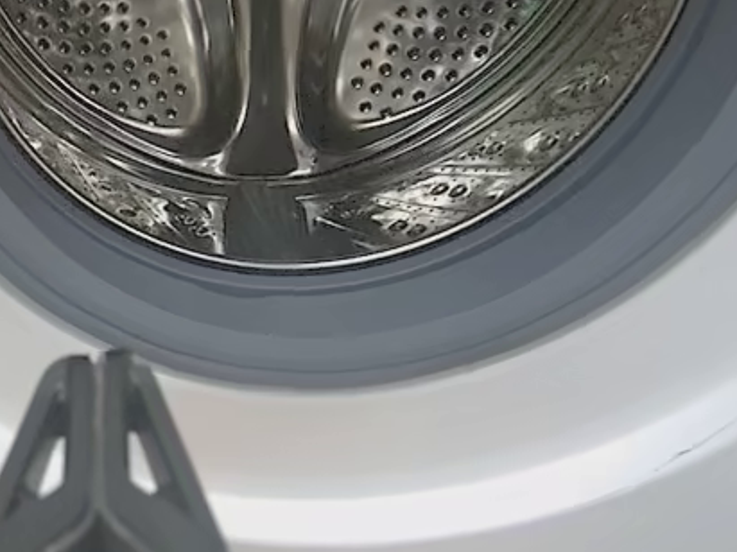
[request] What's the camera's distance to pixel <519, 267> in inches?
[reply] Looks like 15.8 inches.
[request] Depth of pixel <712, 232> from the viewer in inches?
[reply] That's 15.3 inches.
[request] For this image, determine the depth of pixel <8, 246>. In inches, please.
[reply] I'd say 13.7 inches.
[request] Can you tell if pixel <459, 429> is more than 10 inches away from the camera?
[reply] Yes
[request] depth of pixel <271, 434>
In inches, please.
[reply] Approximately 16.5 inches.
